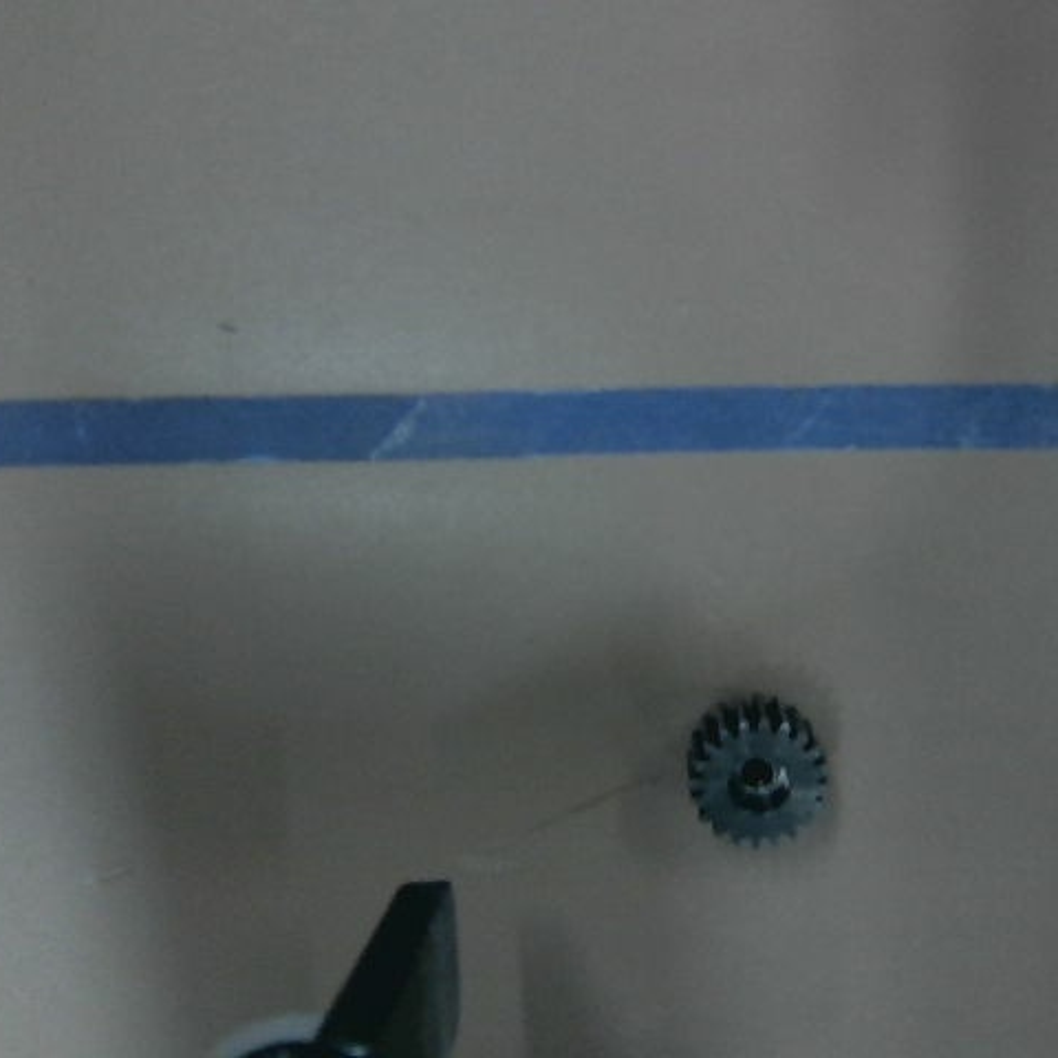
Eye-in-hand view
I'm about to grab the bearing gear. How wide is it? Report lengths in millimeters. Leave out the unit. 22
Could you estimate how far the bearing gear is from the camera? Report lengths in millimeters. Leave out the unit. 163
